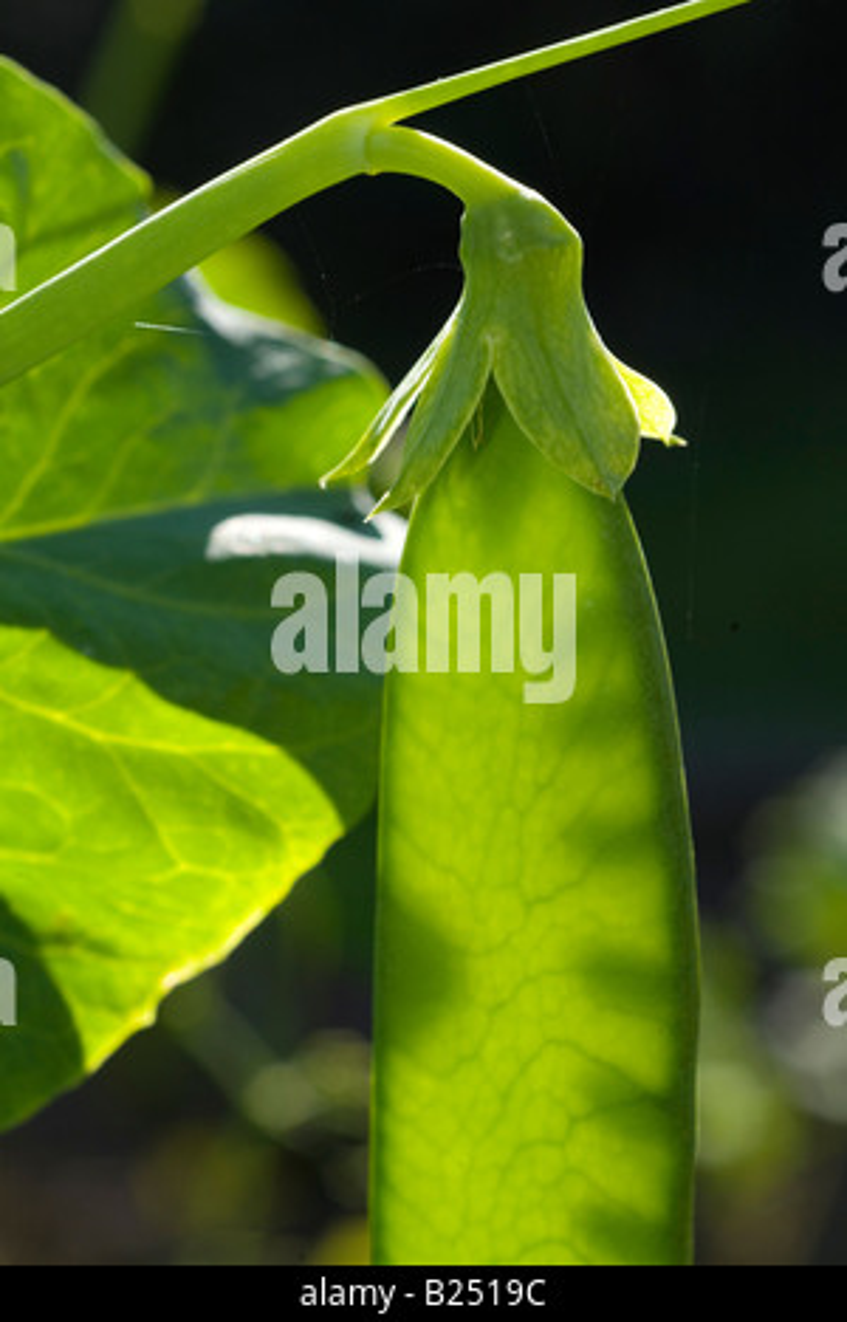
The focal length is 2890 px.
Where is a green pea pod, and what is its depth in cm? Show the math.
Location: (535, 896)
Endpoints: (492, 388), (535, 1261)
Span in the image = √((535 − 492)² + (1261 − 388)²) = 874 px
Actual span ≈ 4.5 cm
Depth = focal length × actual span / span in the image = 2890 × 4.5 / 874 = 14.9 cm
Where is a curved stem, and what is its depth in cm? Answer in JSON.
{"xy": [436, 165], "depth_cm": 13.9}
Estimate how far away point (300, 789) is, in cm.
18.4
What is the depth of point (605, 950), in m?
0.147
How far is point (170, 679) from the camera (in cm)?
18.2
